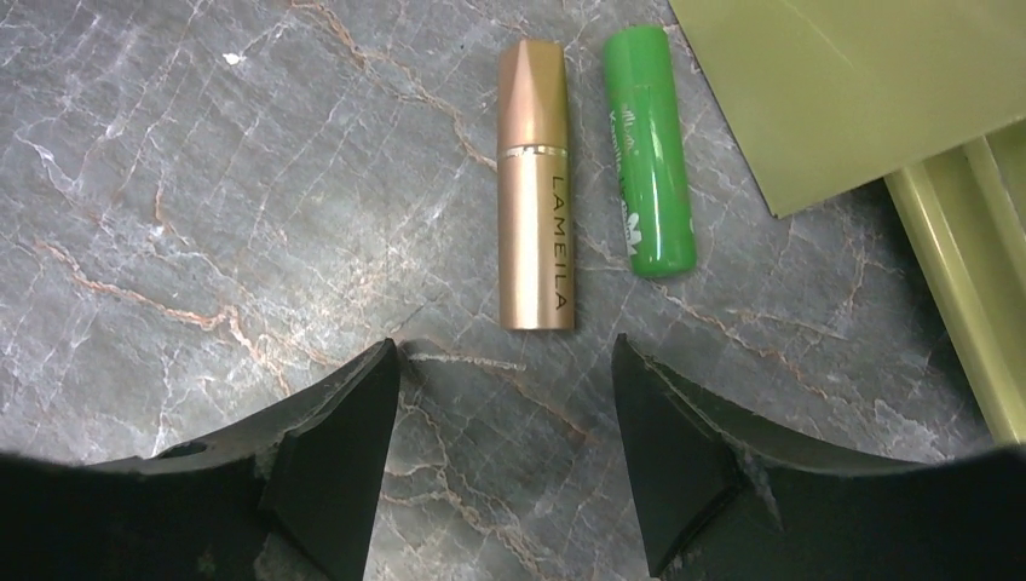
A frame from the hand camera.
the bronze tube @ [534, 188] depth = 5.5 in.
the green tube @ [650, 151] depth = 5.6 in.
the bronze tube @ [534, 188] max extent = 3.1 in.
the bronze tube @ [534, 188] aperture needed = 0.8 in.
